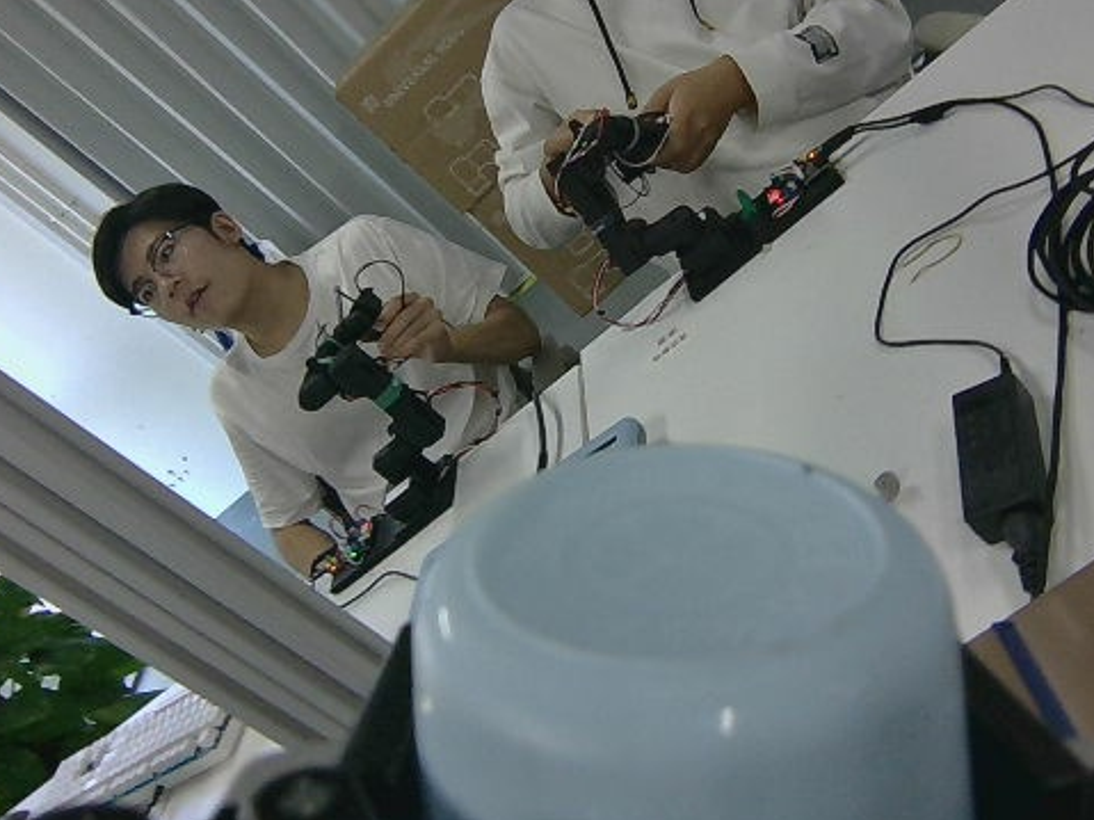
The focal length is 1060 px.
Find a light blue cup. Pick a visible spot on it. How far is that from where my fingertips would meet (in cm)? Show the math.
Where the fingertips would meet: at (674, 668), depth ≈ 16.0 cm
Light blue cup: at (674, 638), depth ≈ 10.7 cm
Forward = object depth − fingertip depth = 10.7 − 16.0 = -5.3 cm
Right of the fingertips ≈ -0.4 cm
Down from the fingertips ≈ -2.2 cm
Straight-line distance = √(forward² + right² + down²) = √((-5.3)² + (-0.4)² + (-2.2)²) = 5.8 cm
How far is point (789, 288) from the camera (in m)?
1.00
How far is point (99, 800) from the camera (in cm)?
126.4
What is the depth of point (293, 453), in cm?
158.3
